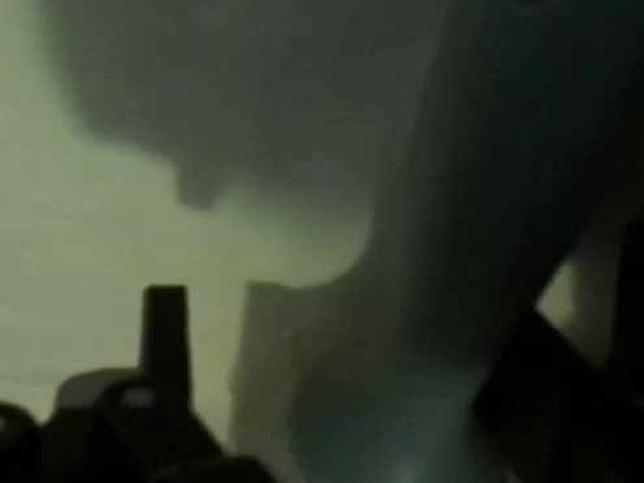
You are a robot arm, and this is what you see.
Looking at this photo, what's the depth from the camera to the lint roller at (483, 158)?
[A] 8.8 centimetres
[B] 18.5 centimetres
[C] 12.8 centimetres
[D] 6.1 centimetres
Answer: C
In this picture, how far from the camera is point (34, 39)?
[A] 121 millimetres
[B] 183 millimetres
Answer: B
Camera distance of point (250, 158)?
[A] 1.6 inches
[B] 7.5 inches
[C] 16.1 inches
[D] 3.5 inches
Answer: B
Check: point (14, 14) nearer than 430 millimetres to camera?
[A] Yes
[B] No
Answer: A
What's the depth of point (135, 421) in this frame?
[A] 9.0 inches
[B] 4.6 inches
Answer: B
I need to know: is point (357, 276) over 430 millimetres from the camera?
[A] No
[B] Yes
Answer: A
